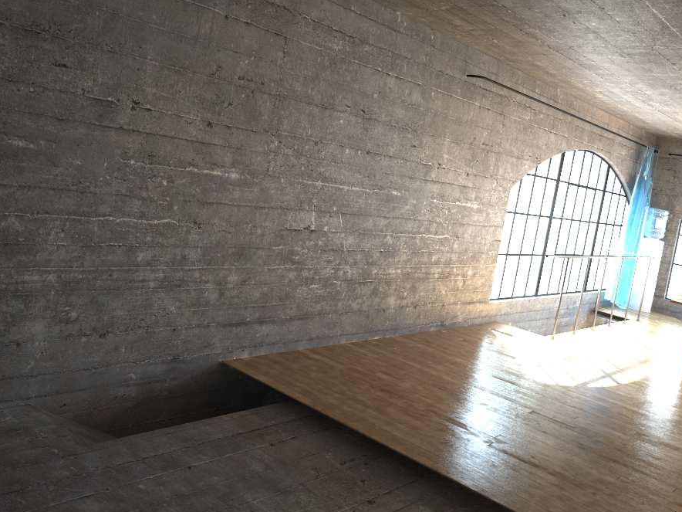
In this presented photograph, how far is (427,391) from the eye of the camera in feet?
14.8

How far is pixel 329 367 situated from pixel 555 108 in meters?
3.93

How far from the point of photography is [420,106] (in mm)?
5376

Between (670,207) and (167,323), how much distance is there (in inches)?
331

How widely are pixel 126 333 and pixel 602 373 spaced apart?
13.1ft

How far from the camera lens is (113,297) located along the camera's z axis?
11.9 feet

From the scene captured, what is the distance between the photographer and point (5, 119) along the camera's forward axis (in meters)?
2.97

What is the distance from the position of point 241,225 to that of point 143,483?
1741 millimetres

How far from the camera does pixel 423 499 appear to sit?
3.22 meters

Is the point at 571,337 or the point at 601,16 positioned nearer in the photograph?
the point at 601,16

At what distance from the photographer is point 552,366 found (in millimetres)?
5784

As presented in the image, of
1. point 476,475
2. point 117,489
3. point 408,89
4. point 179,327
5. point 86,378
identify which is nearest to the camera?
point 117,489

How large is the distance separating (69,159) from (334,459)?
196cm

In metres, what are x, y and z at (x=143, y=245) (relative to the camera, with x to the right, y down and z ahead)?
(-1.08, -0.06, 3.69)

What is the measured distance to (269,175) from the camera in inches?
169

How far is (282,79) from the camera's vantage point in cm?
418

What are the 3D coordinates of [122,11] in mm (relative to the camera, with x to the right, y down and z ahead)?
(-1089, -1210, 3261)

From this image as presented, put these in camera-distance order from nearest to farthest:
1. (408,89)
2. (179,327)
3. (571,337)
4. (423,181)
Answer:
(179,327), (408,89), (423,181), (571,337)

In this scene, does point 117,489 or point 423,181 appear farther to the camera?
point 423,181

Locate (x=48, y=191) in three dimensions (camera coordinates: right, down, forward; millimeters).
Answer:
(-1402, -309, 3205)

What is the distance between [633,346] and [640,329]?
1255mm

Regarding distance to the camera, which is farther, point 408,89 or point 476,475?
point 408,89

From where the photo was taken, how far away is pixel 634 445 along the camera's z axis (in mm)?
4239
